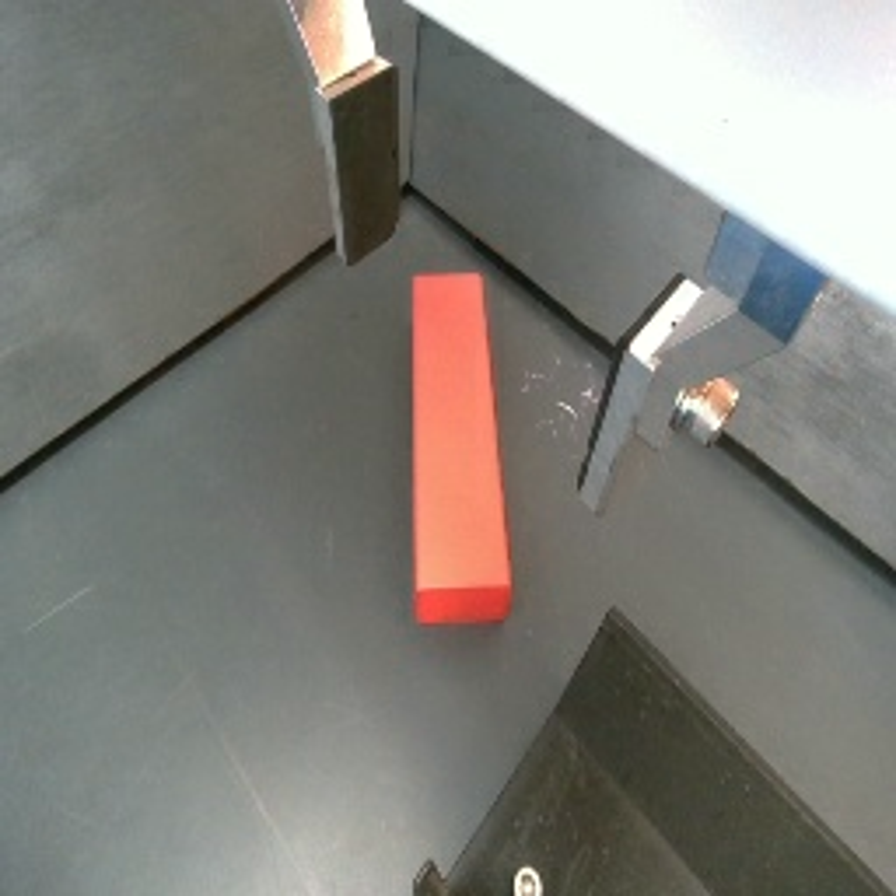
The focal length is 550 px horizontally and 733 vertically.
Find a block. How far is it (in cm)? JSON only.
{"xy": [463, 558], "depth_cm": 23.3}
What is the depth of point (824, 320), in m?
0.264
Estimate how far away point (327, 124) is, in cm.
13.1
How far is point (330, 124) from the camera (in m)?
0.131
